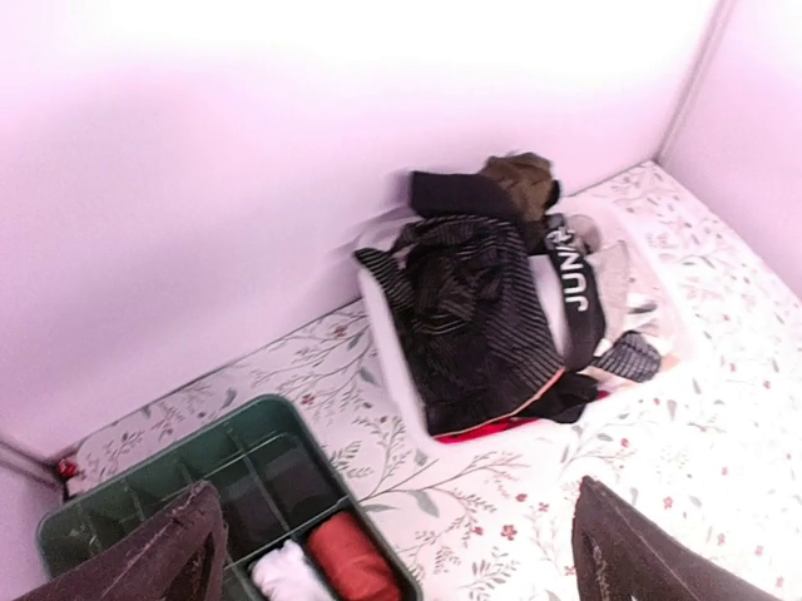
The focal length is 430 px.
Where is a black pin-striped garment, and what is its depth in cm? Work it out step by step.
Position in the image: (471, 326)
Edges: (427, 219), (508, 415)
Span in pixels = √((508 - 427)² + (415 - 219)²) = 212 px
True span ≈ 19.4 cm
Distance = focal length · true span / span in pixels = 430 · 19.4 / 212 = 39.3 cm
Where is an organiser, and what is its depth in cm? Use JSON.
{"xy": [273, 478], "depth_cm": 39.7}
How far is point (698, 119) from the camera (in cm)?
66.4
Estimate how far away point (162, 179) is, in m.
0.272
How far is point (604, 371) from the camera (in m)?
0.397
